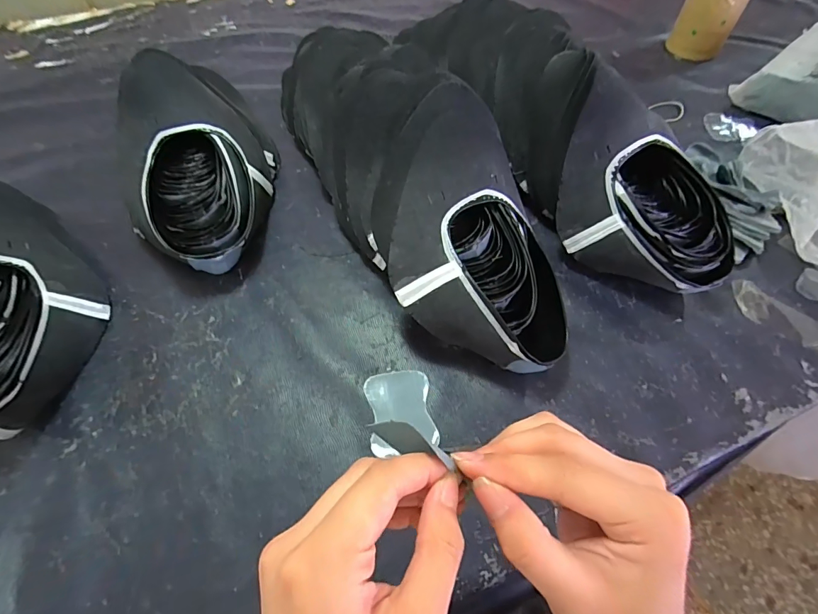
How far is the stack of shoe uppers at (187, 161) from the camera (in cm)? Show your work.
Edge pixels: (197, 65), (197, 270)
Actual size: about 23.7 cm
Size in pixels = 270 - 65 = 205 px
Focal length: about 410 px
Depth = focal length * actual size / size in pixels = 410 * 23.7 / 205 = 47.4 cm
